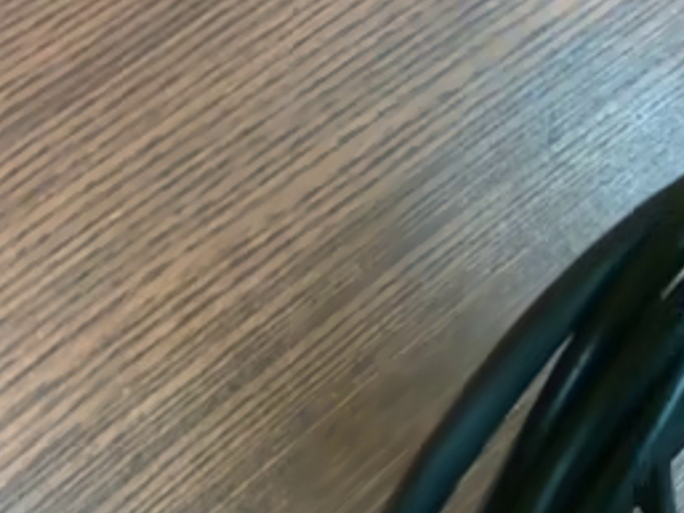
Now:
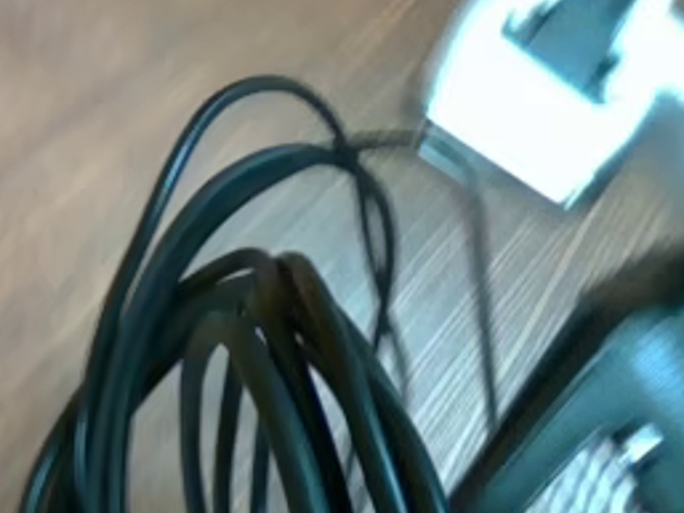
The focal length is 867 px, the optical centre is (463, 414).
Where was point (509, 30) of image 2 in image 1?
out of view
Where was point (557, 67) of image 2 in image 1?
out of view
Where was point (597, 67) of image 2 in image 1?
out of view
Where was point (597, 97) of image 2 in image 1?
out of view
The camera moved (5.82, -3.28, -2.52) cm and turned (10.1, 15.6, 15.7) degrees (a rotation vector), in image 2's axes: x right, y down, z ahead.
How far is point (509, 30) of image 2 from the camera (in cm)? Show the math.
Match in image 1: out of view, so can't triangulate
Depth ≈ 14.1 cm
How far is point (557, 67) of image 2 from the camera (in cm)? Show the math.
Match in image 1: out of view, so can't triangulate
Depth ≈ 14.2 cm
